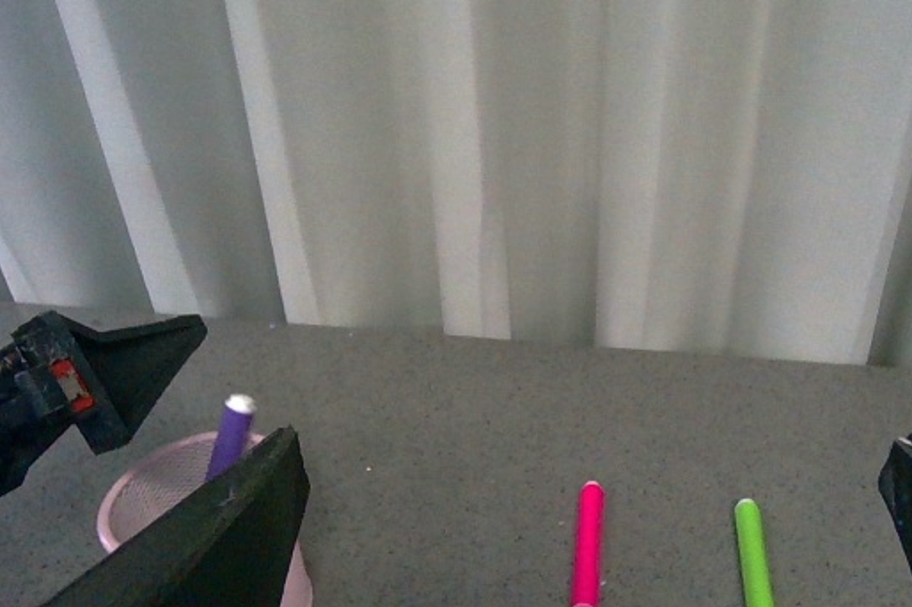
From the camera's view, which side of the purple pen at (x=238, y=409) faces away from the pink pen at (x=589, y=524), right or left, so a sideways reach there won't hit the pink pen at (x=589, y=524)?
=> left
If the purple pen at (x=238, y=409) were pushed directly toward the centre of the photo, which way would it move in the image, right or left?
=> right
